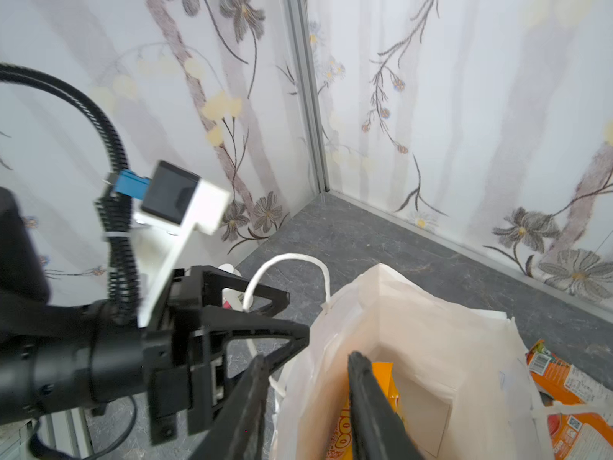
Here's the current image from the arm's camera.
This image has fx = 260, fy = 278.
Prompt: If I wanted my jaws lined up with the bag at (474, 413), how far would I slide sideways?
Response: 17.8 cm to the right

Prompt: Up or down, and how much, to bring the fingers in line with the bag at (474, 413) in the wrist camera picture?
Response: 20.5 cm down

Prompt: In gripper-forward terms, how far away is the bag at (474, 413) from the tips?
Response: 9.6 cm

